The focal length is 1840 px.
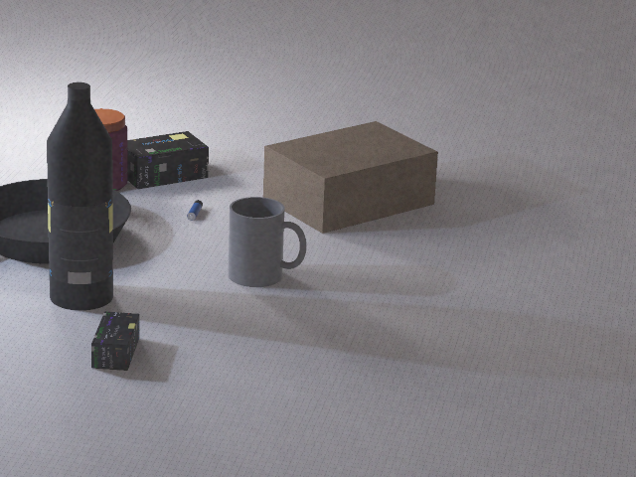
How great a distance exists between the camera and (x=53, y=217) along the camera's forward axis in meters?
2.492

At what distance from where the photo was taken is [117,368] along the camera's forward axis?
7.803ft

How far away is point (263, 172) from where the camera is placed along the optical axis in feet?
9.515

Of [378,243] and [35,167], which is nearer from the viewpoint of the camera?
[378,243]

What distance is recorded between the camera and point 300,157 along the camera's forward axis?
2842 mm

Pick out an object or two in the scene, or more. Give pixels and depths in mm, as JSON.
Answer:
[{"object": "box", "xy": [115, 341], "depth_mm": 2373}]

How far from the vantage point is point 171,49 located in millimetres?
3586

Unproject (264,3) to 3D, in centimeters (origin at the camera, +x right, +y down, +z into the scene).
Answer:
(-11.2, -49.6, 388.9)

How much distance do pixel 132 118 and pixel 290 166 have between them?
492mm

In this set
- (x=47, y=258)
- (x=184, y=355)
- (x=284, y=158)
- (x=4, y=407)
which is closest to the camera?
(x=4, y=407)

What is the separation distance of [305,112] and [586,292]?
816 mm

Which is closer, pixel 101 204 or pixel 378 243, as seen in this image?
pixel 101 204

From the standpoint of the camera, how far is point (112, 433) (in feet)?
7.322

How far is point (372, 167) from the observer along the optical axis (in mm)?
2817

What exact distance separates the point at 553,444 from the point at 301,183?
73.1 centimetres

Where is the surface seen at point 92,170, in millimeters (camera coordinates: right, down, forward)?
(-300, -91, 2454)

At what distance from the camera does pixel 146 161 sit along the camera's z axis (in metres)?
2.922

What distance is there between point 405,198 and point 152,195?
15.78 inches
